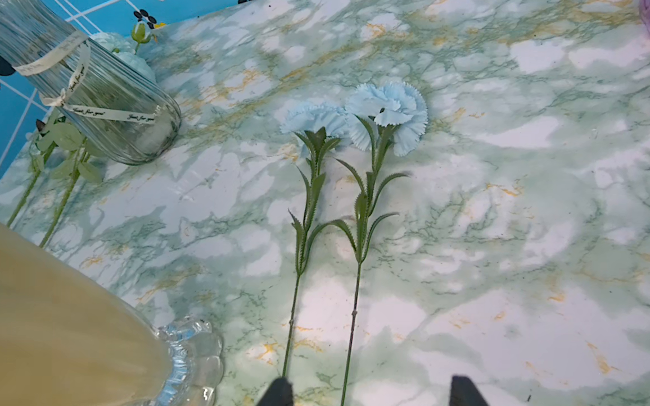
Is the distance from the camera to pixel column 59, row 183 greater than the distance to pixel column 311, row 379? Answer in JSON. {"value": true}
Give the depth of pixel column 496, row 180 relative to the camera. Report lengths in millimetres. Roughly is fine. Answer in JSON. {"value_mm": 291}
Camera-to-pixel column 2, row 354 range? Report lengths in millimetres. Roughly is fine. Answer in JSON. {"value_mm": 195}
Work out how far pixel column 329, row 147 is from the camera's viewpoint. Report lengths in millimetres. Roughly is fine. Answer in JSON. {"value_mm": 349}
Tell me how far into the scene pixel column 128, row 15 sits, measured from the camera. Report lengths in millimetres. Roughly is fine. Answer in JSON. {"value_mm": 689}
